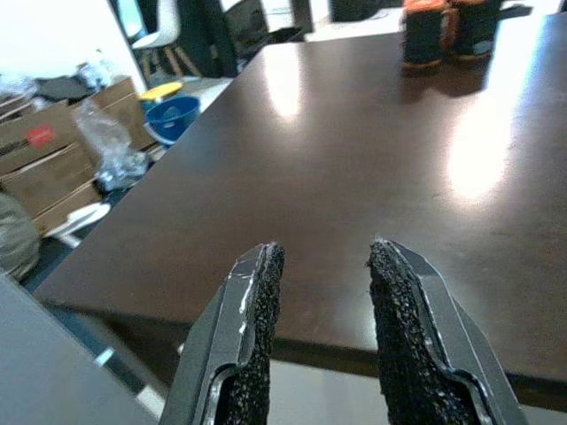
1. What depth would a depth sensor at the camera report for the spot at (x=367, y=39)? Answer in millimeters.
673 millimeters
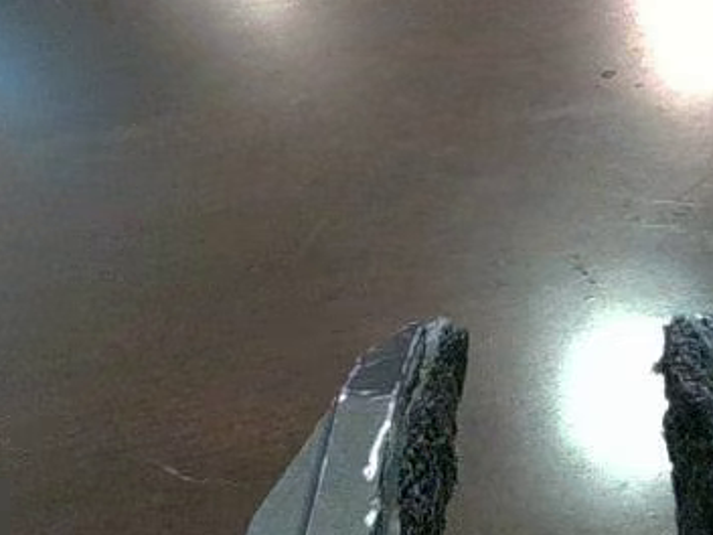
2. What depth would a depth sensor at the camera report for the spot at (x=371, y=157)? Answer in millimeters.
239 millimeters
